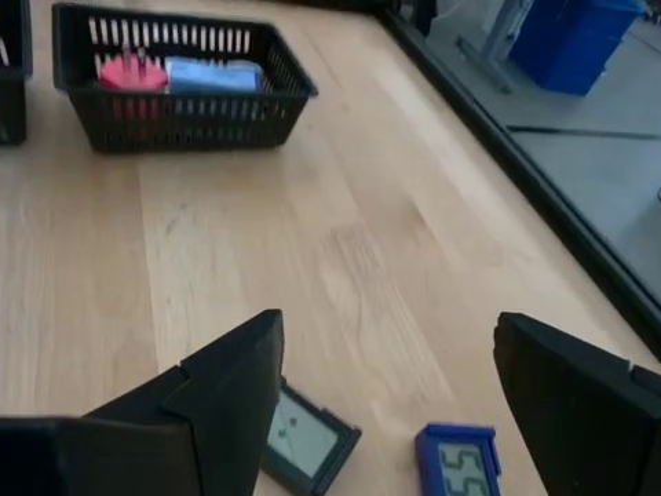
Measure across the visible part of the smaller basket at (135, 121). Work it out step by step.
Actual size ≈ 15.1 cm
Edges: (54, 78), (309, 78)
Apparent size = 309 - 54 = 255 px
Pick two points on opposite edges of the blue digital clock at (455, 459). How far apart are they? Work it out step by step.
Actual size ≈ 3.6 cm
Edges: (417, 459), (497, 459)
Apparent size = 497 - 417 = 80 px
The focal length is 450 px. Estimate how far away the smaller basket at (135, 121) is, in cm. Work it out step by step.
Depth = focal length × actual size / apparent size = 450 × 15.1 / 255 = 26.6 cm
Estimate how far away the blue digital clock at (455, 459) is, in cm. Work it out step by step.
Depth = focal length × actual size / apparent size = 450 × 3.6 / 80 = 20.2 cm
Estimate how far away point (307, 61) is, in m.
0.441
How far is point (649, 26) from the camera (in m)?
4.874
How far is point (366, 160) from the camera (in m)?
0.351
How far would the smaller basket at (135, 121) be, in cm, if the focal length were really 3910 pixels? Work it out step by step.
Depth = focal length × actual size / apparent size = 3910 × 15.1 / 255 = 231.5 cm
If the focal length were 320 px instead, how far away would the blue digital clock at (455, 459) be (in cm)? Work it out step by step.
Depth = focal length × actual size / apparent size = 320 × 3.6 / 80 = 14.4 cm
